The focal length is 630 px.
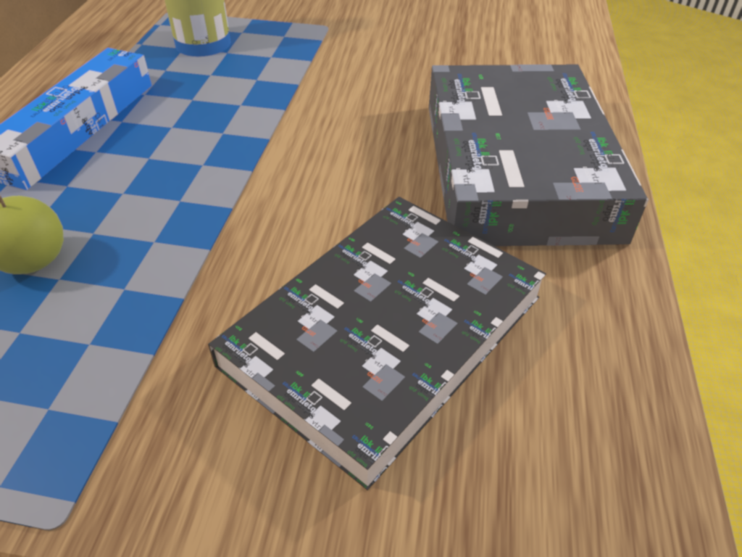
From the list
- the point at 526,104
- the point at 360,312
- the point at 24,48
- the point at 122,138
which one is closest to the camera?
the point at 360,312

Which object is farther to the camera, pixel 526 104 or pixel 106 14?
pixel 106 14

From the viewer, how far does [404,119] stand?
65.1 cm

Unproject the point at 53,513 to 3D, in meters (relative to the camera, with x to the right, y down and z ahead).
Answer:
(-0.181, 0.134, 0.361)

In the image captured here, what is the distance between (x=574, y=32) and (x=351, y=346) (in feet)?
1.900

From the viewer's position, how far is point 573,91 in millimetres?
598

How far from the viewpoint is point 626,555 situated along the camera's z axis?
1.140 feet

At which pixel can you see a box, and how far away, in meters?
(69, 115), 0.588 meters

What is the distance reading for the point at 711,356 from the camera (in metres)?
1.242

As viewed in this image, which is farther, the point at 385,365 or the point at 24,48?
the point at 24,48

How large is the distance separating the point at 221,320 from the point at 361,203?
0.169 m

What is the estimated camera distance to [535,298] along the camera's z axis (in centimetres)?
47.8

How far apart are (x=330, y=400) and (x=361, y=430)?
0.028 m

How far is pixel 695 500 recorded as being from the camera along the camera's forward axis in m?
0.370

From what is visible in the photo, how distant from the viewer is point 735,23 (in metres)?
2.275

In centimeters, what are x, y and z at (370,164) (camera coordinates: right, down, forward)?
(0.0, -10.7, 59.6)

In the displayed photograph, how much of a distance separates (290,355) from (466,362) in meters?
0.114

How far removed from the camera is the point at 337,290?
1.471ft
